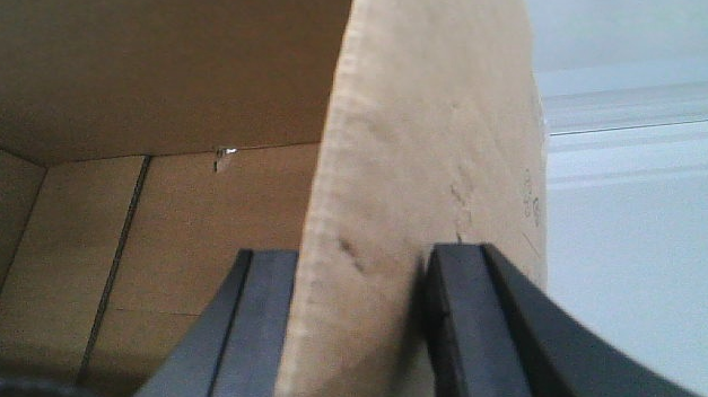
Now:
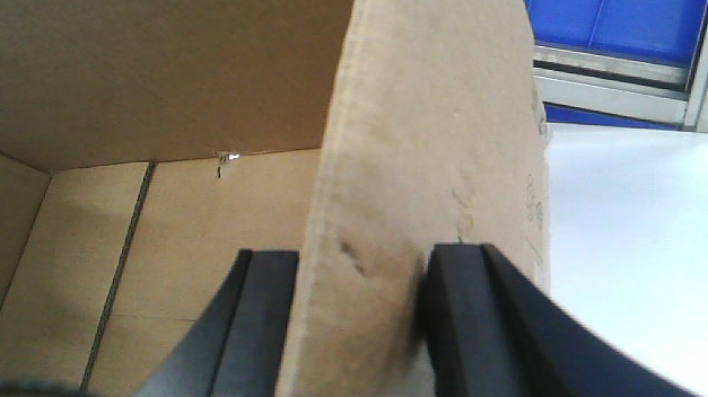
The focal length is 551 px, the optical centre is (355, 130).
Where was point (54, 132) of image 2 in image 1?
[54, 129]
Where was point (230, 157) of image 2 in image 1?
[227, 151]
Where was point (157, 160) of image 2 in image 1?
[153, 154]
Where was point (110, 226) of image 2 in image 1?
[110, 222]
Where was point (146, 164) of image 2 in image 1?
[142, 157]
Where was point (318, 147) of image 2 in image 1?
[317, 143]
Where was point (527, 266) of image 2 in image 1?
[527, 266]
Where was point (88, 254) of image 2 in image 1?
[88, 250]
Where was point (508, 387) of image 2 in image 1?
on the gripper
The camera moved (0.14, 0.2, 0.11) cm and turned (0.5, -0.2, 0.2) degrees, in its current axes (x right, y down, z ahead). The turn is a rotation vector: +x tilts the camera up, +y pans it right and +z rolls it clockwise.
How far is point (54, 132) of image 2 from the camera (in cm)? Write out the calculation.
In image 1: (54, 129)
Lens distortion: small
With the camera's turn undone = (54, 129) rotated by (-0.5, 0.2, -0.2) degrees = (56, 135)
Shift in y = 135 - 132 = 3 px, too small to triangulate
Estimated depth ~ 38.7 cm
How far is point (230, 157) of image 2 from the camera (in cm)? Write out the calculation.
In image 1: (227, 151)
Lens distortion: small
With the camera's turn undone = (227, 151) rotated by (-0.5, 0.2, -0.2) degrees = (229, 156)
Shift in x = 229 - 230 = -1 px, too small to triangulate
Estimated depth ~ 40.0 cm
